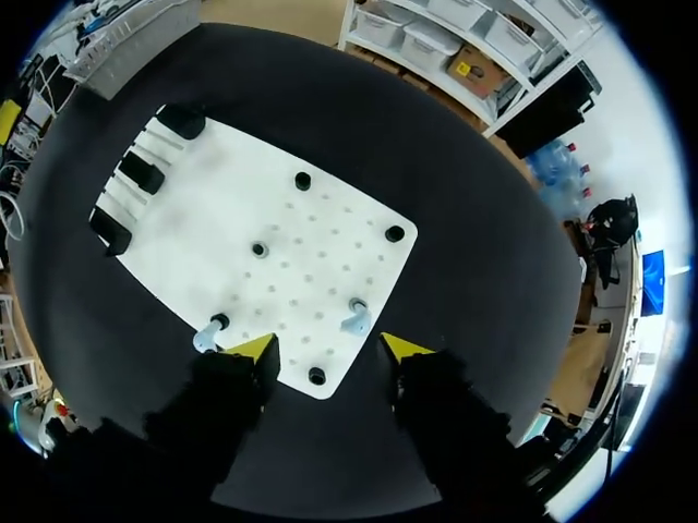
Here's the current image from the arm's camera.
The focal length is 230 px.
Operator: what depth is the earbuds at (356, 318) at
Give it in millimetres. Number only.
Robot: 131
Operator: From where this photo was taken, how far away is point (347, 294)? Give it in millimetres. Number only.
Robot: 166
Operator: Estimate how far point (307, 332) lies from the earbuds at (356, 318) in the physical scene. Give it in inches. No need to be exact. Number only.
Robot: 2
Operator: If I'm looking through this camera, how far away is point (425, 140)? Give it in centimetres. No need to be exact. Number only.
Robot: 20
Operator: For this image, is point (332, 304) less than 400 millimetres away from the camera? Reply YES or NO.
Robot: YES.
